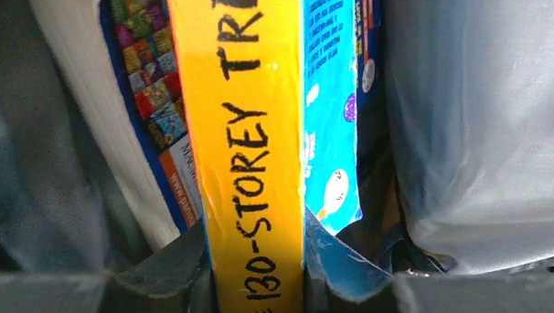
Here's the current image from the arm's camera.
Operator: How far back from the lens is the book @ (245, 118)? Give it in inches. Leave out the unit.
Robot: 2.6
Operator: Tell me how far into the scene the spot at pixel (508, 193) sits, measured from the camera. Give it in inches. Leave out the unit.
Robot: 9.7
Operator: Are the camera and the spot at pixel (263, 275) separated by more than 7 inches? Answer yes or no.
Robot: No
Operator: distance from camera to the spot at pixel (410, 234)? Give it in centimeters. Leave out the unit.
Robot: 27.8
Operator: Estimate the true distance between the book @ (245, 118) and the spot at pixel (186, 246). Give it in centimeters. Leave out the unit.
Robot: 4.3
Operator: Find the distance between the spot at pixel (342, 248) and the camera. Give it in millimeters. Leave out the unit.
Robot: 94
